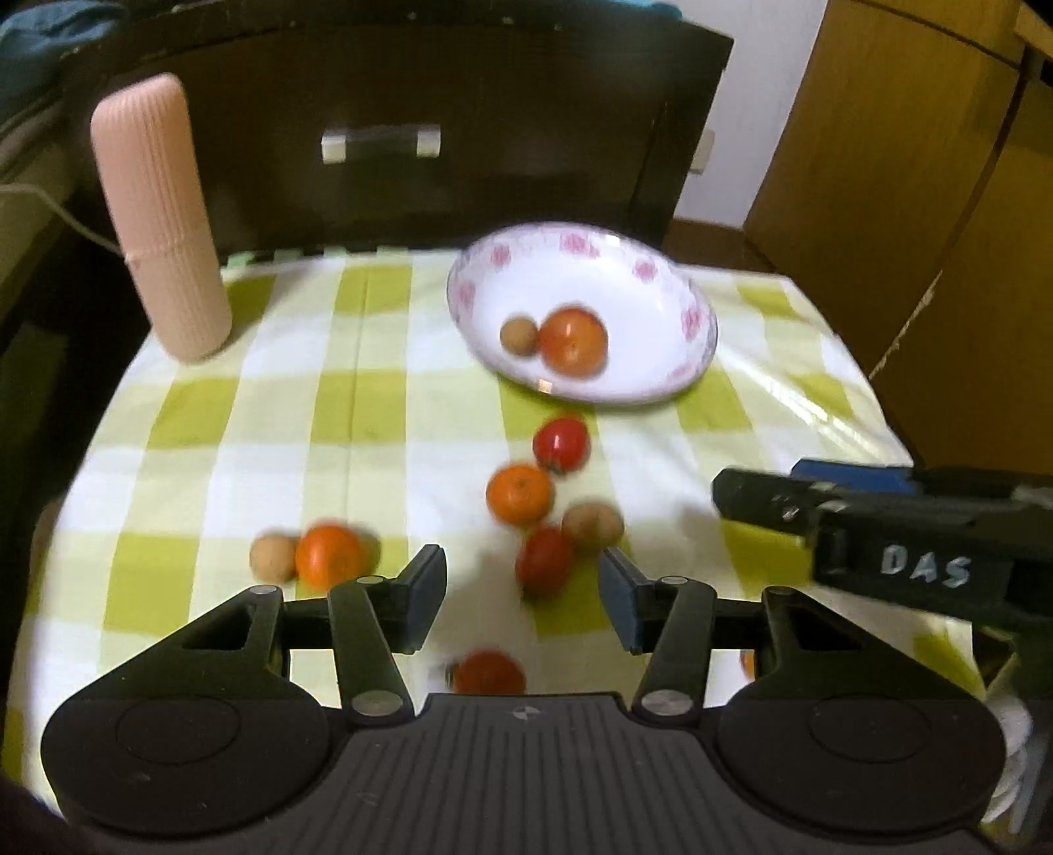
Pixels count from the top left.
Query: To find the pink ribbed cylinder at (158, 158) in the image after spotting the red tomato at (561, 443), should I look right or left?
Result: left
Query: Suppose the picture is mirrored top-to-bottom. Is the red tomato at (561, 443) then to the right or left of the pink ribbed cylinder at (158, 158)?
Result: right
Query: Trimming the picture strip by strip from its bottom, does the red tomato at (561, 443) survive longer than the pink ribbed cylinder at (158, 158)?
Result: no
